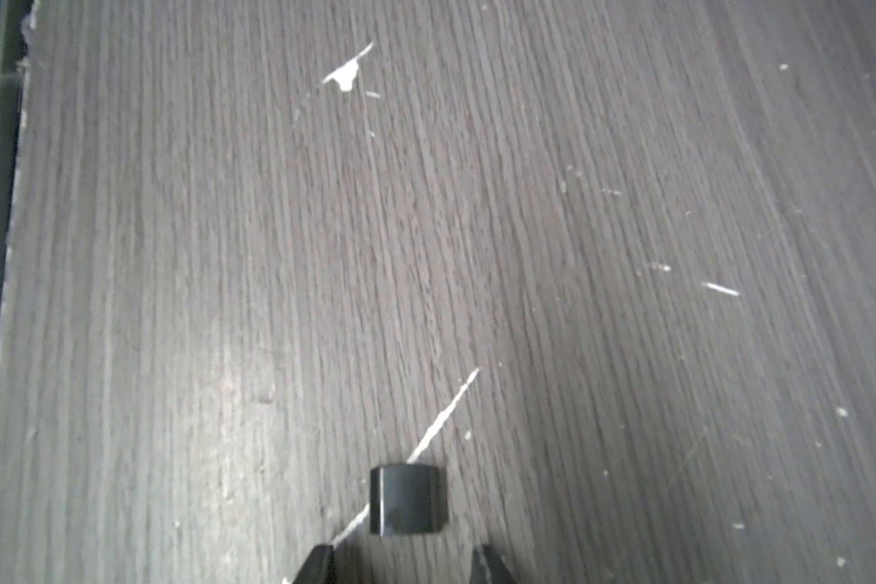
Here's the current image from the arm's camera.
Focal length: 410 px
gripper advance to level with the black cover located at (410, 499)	0.007 meters
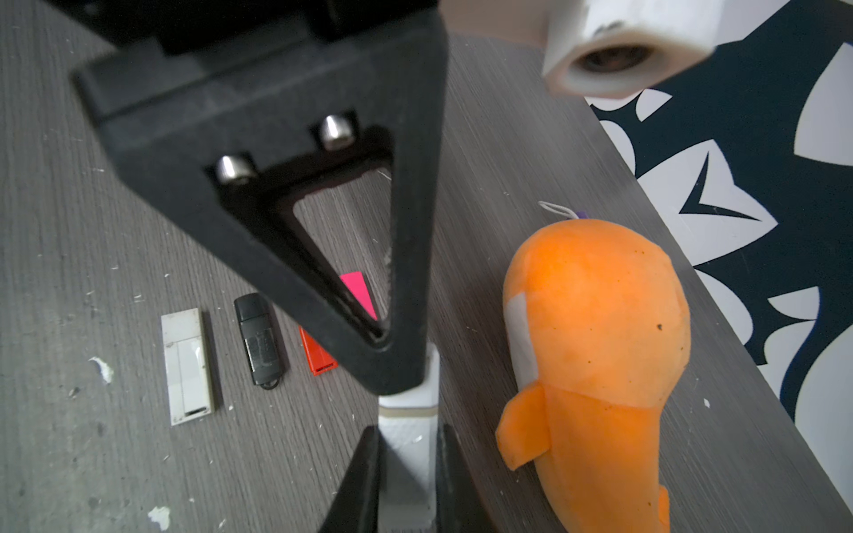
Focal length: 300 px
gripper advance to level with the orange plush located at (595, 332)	0.068 meters
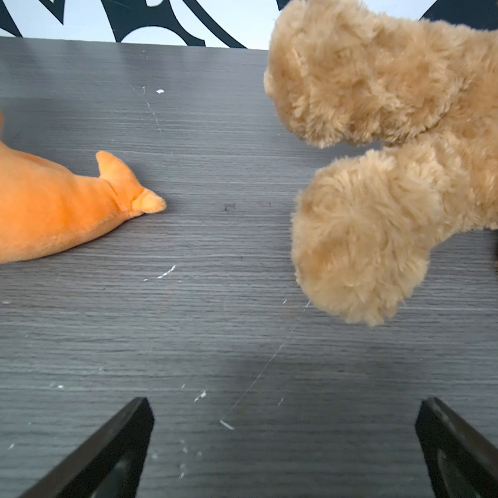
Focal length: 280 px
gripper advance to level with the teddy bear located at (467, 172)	0.074 meters
